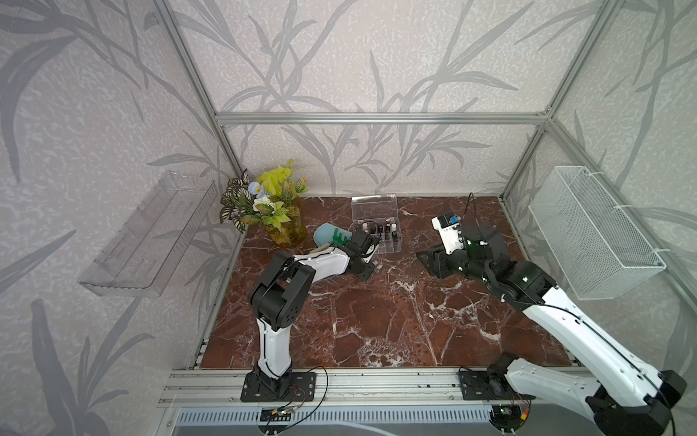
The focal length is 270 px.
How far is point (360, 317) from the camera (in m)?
0.880
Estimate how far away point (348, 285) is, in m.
0.957
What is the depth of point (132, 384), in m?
0.652
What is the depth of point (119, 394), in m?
0.622
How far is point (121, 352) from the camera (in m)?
0.625
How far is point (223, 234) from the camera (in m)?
1.066
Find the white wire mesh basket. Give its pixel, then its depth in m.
(603, 257), 0.621 m
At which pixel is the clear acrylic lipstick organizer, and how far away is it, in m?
(381, 210), 1.183 m
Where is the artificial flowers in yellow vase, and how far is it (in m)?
(271, 200), 0.898 m
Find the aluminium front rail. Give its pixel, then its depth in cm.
(182, 386), 76.7 cm
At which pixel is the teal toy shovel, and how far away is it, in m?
(324, 233), 1.090 m
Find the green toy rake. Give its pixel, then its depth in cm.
(337, 238), 106.9 cm
